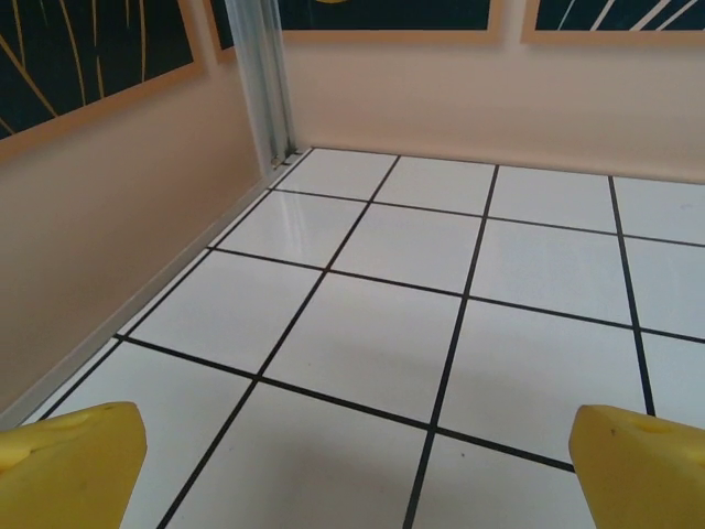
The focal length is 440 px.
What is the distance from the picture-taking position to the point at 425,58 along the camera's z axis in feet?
1.422

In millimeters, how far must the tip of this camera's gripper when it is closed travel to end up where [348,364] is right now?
158

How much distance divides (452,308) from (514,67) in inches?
10.50

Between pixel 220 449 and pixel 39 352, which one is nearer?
pixel 220 449

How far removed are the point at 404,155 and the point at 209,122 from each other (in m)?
0.200

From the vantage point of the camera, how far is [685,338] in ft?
0.815

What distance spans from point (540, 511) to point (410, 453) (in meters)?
0.059

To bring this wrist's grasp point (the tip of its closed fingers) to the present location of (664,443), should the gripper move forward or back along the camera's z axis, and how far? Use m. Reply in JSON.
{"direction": "back", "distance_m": 0.023}

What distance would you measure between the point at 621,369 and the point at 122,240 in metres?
0.355

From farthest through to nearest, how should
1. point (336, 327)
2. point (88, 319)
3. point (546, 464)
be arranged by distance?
point (88, 319)
point (336, 327)
point (546, 464)

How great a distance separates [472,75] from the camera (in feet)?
1.400

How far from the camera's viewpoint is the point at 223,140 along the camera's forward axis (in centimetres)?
44.6

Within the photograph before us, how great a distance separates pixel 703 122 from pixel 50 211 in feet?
1.726

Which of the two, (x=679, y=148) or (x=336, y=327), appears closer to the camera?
(x=336, y=327)

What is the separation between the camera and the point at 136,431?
9.1cm

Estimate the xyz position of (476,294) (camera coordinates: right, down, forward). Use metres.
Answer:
(0.083, 0.018, 0.288)

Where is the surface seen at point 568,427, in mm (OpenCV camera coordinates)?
(106, 78, 210)

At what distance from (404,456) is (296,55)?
16.97 inches

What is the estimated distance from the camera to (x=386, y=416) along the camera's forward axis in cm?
22.3

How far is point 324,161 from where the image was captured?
0.465 m

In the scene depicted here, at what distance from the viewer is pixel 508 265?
1.014 feet

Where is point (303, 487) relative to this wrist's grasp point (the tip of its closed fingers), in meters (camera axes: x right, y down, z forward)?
(-0.023, 0.066, 0.102)

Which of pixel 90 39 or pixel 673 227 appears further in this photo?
pixel 673 227

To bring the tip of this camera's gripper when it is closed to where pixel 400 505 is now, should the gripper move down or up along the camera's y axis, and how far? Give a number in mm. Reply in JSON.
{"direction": "down", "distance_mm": 69}

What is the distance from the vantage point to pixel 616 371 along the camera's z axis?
0.233 metres

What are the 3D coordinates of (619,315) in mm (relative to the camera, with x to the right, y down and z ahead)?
(164, 30, 264)

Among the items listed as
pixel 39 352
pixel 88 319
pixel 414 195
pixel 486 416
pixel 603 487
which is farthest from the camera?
pixel 414 195
